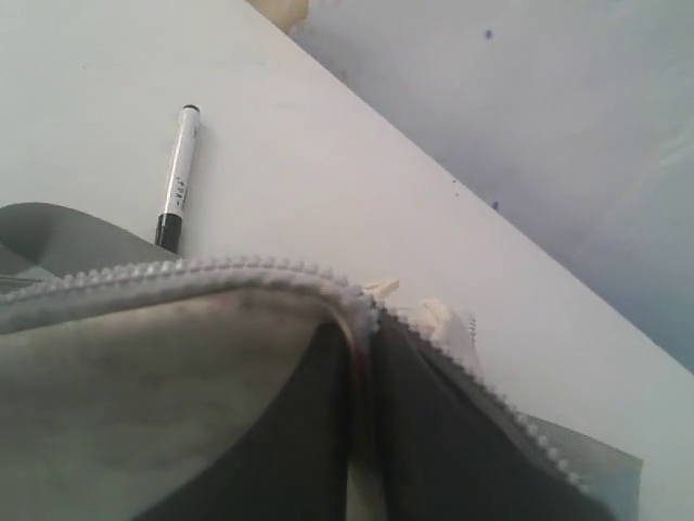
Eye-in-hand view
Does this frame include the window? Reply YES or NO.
NO
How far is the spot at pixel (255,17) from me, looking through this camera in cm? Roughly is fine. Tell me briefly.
Looks like 50 cm.
